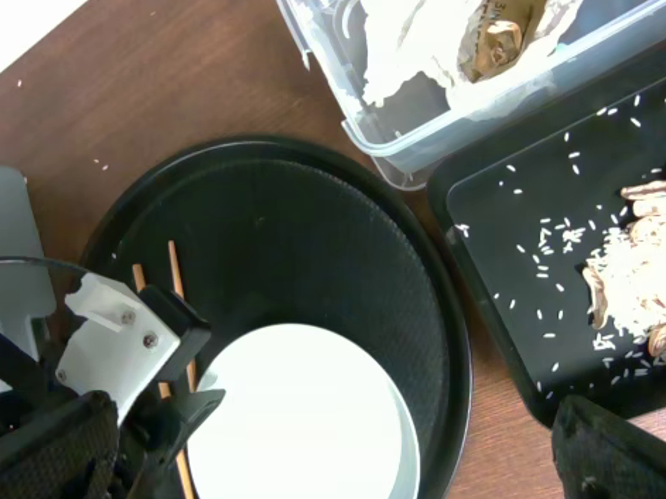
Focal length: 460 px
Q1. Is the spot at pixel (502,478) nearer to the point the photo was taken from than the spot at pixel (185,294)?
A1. Yes.

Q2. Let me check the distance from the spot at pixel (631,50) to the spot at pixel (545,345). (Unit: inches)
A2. 7.7 inches.

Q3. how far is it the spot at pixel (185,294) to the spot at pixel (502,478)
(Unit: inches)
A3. 11.3 inches.

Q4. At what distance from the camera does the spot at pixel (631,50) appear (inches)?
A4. 11.0 inches.

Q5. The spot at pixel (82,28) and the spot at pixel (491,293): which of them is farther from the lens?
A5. The spot at pixel (82,28).

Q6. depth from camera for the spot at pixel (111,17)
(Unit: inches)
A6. 18.1 inches.

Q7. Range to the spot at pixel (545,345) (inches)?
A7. 12.1 inches.

